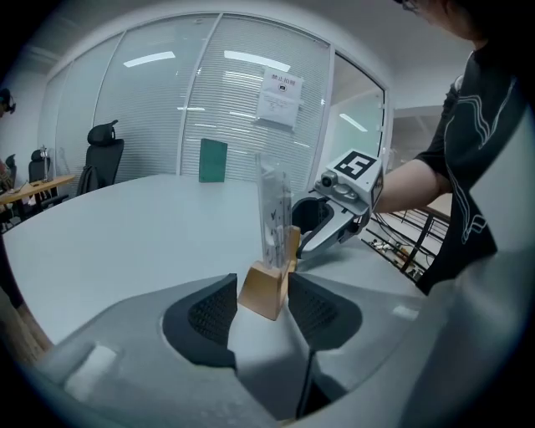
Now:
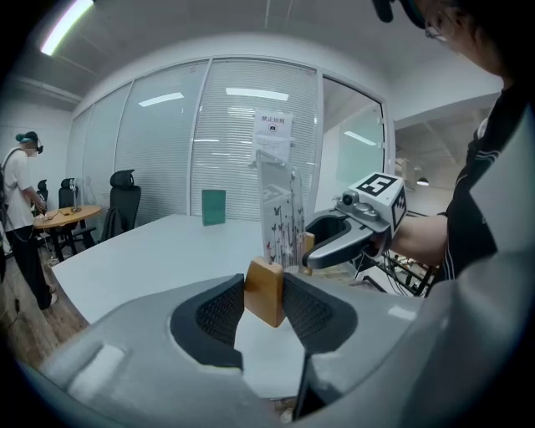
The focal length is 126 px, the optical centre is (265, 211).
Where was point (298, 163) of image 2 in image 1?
[304, 128]
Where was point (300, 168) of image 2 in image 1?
[306, 134]
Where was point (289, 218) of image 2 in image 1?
moved
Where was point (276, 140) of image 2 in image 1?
[285, 100]
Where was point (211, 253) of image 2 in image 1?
[222, 204]
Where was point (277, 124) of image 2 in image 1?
[287, 84]
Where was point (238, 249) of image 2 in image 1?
[253, 202]
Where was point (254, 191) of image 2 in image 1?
[257, 152]
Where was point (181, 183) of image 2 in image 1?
[172, 138]
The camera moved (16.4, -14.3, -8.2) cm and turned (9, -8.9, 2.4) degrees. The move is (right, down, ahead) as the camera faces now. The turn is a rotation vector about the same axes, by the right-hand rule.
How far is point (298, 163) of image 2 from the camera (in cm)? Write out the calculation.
In image 1: (304, 128)
Lens distortion: too large to triangulate
Depth by eye ≈ 106.4 cm
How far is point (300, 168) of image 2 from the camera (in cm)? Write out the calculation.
In image 1: (306, 134)
Lens distortion: too large to triangulate
Depth by eye ≈ 107.4 cm
